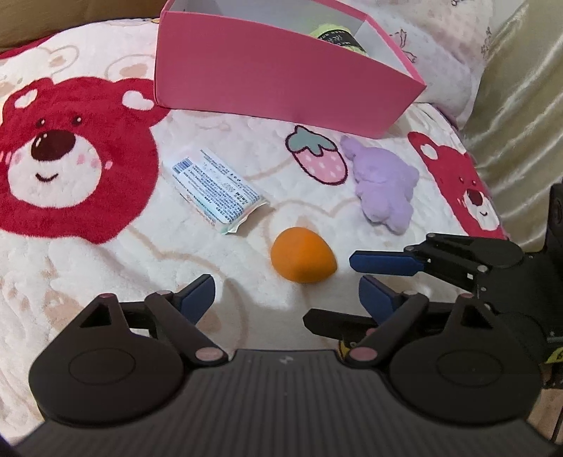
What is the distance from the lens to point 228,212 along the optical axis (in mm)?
186

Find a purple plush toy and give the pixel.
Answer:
[383,183]

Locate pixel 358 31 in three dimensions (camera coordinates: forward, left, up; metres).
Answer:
(0.347, -0.124, 0.312)

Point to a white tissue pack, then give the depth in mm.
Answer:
(218, 190), 192 mm

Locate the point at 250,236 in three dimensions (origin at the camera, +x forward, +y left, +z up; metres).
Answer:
(0.203, 0.026, -0.016)

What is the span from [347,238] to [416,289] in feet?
0.300

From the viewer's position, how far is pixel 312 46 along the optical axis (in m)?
0.194

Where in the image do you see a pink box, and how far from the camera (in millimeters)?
[281, 66], 213 millimeters

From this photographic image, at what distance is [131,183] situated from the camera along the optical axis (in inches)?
7.39

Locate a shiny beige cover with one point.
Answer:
(520, 105)

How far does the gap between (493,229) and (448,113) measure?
0.261 m

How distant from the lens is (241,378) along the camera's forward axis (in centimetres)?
5.0

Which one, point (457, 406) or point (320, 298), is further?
point (320, 298)

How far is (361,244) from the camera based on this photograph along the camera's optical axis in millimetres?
234

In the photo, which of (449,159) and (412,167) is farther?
(449,159)

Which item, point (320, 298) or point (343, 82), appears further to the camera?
point (343, 82)

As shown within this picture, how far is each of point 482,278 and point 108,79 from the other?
39.5cm

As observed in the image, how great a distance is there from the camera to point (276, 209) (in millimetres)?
224

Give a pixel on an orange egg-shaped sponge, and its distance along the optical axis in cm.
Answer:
(301, 253), 18.0 cm

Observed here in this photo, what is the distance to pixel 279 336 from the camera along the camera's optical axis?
0.172 m

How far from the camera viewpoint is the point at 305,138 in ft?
0.915

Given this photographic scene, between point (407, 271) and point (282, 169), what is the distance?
0.145 m

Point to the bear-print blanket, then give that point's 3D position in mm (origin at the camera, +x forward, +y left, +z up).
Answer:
(105,266), at (147, 123, -34)
